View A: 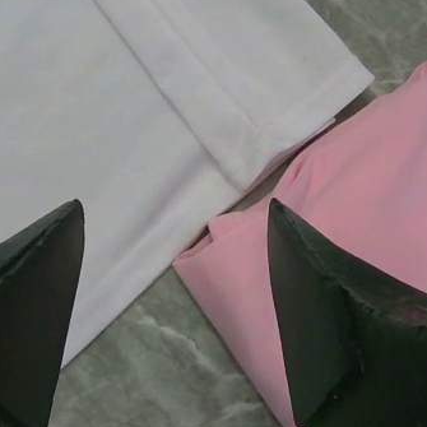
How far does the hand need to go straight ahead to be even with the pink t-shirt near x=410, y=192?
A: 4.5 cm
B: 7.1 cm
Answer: B
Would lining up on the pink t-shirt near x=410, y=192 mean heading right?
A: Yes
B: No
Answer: A
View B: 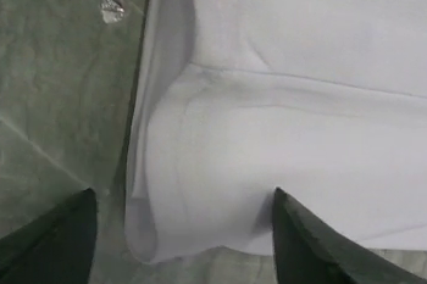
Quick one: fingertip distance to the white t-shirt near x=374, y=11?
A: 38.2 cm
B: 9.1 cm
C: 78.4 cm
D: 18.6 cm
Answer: B
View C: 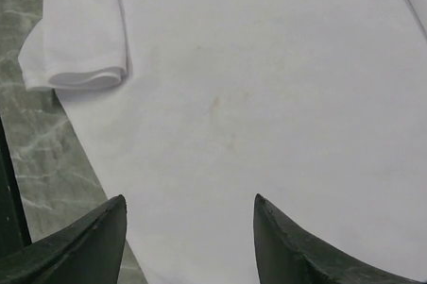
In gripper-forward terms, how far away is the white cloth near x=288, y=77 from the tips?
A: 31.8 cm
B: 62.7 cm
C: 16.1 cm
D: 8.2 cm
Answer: C
